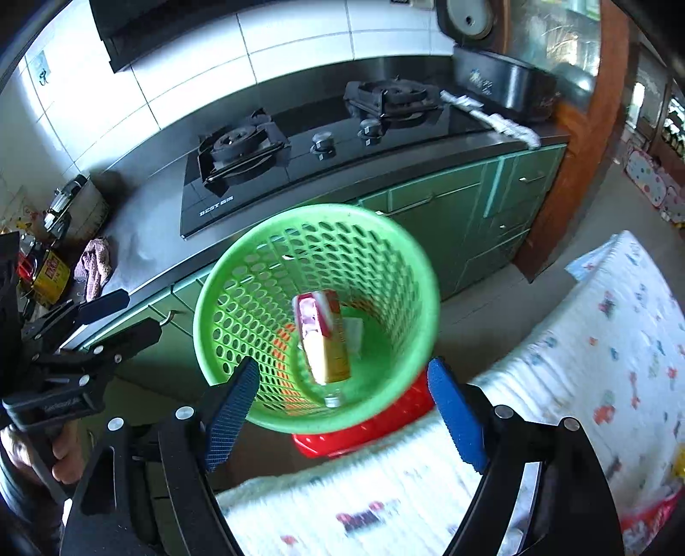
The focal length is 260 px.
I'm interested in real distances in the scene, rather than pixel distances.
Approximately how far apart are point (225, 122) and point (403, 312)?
2.422 feet

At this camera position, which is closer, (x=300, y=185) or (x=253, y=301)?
(x=253, y=301)

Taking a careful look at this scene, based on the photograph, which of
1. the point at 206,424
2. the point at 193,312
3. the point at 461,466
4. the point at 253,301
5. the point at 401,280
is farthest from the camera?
the point at 193,312

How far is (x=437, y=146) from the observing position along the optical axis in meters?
0.444

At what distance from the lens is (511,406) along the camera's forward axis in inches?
7.44

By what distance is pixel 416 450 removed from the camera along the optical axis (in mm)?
188

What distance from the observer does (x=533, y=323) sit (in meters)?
0.955

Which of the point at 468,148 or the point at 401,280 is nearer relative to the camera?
the point at 401,280

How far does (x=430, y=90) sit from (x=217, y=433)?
0.768 meters

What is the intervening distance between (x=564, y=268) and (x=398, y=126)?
1252 millimetres

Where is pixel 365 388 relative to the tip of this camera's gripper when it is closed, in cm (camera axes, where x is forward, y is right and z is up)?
(28.7, 4.0, -12.5)

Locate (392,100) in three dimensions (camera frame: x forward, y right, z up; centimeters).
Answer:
(50.6, 12.3, 46.0)

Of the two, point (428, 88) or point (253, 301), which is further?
point (428, 88)

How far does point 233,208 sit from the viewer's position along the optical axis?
41.1 cm

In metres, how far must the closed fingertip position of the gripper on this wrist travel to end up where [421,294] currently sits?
0.145

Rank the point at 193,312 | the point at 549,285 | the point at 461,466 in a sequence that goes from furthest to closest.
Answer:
the point at 549,285
the point at 193,312
the point at 461,466

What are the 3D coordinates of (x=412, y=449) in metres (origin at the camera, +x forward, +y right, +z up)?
(0.189, 0.061, -0.135)

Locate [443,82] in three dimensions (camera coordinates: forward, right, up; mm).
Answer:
(666, 363, 746)

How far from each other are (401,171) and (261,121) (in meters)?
0.369

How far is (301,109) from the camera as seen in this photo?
0.635 m

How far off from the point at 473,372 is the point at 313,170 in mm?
913

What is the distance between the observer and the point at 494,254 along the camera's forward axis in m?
0.897

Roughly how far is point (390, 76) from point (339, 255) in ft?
2.512

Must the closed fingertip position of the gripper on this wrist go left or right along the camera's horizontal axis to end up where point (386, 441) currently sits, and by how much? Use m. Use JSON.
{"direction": "right", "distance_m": 0.041}

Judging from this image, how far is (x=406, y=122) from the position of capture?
1.670 ft

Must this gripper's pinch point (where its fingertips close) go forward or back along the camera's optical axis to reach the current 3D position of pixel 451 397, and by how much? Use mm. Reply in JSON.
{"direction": "back", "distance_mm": 40}

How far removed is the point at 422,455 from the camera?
0.605 ft
